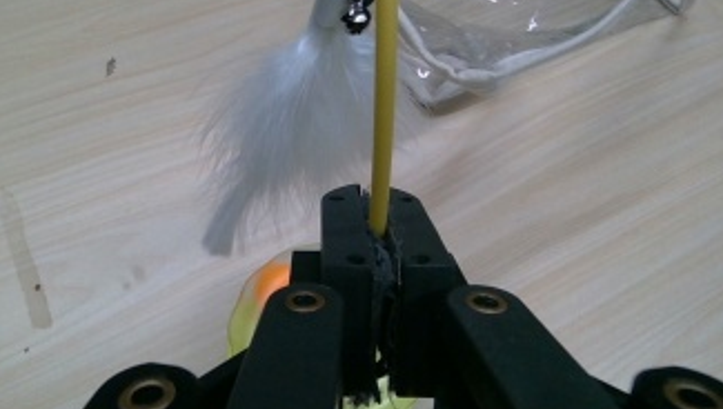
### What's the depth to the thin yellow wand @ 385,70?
90 mm

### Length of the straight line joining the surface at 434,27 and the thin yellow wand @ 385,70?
291 mm

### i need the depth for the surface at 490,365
62 mm

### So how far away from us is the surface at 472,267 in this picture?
284 mm

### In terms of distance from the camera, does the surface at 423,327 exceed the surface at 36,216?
No

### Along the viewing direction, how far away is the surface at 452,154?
317 mm

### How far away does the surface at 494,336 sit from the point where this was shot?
68 mm

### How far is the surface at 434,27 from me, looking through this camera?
357 mm

